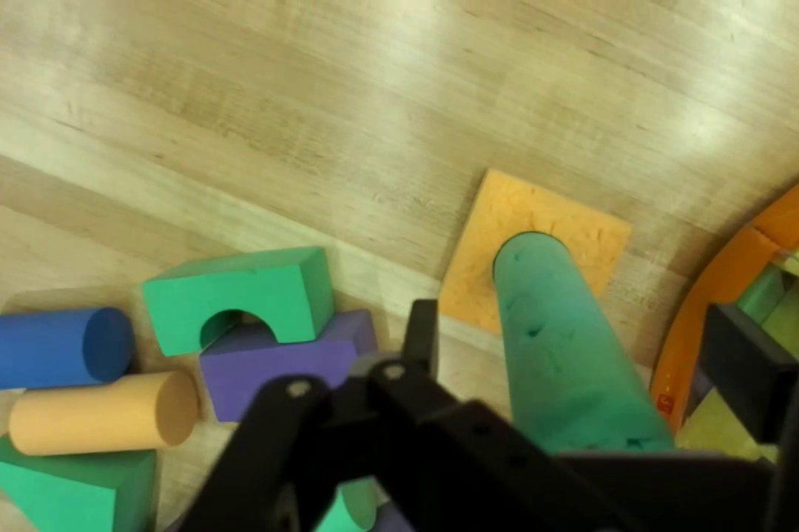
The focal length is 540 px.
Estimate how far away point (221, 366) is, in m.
0.251
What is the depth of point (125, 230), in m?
0.281
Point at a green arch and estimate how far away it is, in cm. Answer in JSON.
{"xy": [237, 296], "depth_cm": 24.5}
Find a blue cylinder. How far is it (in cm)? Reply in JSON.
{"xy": [59, 348], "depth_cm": 25.7}
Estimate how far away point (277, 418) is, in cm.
9.9
